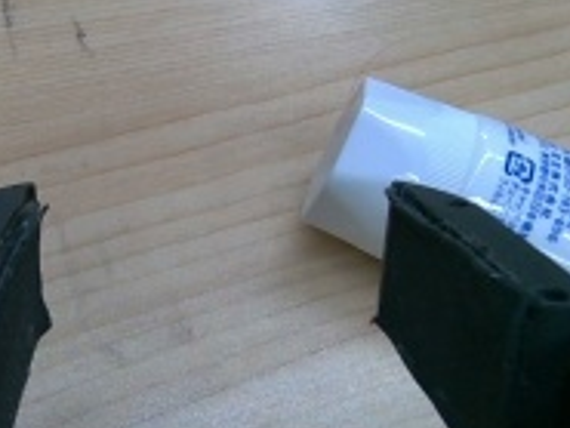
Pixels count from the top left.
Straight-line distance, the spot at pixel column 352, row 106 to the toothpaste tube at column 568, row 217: 49 mm.
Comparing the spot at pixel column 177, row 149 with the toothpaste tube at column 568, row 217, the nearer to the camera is the toothpaste tube at column 568, row 217.
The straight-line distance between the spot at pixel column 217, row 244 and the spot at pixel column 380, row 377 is 49 mm.
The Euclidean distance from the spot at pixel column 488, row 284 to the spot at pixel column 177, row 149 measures 116 mm.
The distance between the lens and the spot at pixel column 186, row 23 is 210 mm.
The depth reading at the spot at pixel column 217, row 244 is 169 mm.
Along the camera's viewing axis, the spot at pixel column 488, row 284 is 82 mm out.
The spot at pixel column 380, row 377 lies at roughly 159 mm from the camera.
